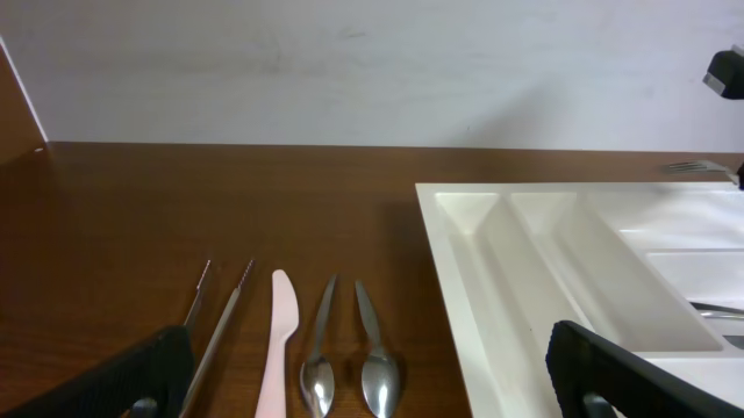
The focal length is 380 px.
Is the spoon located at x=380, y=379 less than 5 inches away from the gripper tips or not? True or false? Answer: false
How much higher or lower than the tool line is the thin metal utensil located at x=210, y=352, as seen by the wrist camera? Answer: 5.9 inches down
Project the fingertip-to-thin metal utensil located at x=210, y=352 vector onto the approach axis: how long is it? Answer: roughly 5.4 inches
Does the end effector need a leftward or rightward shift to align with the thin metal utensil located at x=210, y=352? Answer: left
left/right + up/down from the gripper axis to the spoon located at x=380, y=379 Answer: 0.2 inches right, then 5.6 inches down
